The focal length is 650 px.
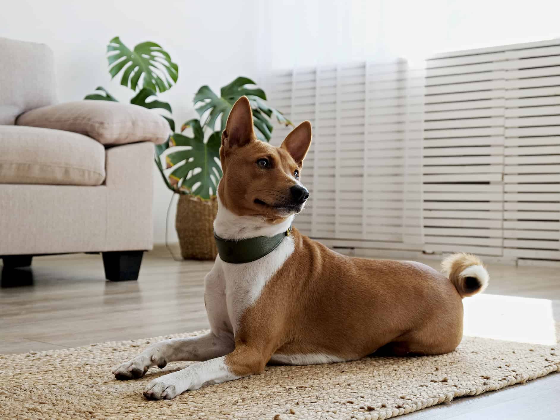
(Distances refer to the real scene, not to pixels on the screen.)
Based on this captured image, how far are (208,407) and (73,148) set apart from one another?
180 cm

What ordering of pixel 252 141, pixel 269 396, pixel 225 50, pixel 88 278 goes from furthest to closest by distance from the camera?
1. pixel 225 50
2. pixel 88 278
3. pixel 252 141
4. pixel 269 396

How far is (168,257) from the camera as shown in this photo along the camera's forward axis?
4.35 meters

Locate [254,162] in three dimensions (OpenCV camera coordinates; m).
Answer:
(-0.06, -0.10, 1.42)

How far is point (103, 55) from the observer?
452 cm

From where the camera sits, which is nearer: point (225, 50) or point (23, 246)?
point (23, 246)

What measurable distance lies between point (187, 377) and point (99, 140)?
1.82m

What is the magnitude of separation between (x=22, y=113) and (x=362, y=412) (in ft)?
9.04

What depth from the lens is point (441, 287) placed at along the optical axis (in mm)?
1641

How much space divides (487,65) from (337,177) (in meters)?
1.36

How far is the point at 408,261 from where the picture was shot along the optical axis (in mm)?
1712

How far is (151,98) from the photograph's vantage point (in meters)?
5.01

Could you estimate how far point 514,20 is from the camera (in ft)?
14.1

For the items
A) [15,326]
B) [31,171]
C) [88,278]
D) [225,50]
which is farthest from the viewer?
[225,50]

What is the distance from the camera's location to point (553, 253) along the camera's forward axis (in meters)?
4.17

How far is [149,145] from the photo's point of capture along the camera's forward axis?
305cm

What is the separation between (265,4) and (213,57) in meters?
0.63

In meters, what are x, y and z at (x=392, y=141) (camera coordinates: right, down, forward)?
(0.83, -0.50, 4.78)

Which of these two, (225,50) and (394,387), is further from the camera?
(225,50)

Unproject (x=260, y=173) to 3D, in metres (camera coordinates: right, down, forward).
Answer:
(-0.04, -0.08, 1.41)

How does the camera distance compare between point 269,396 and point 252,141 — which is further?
point 252,141

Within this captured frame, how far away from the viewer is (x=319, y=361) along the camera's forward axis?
60.2 inches

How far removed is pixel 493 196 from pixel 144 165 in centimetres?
250
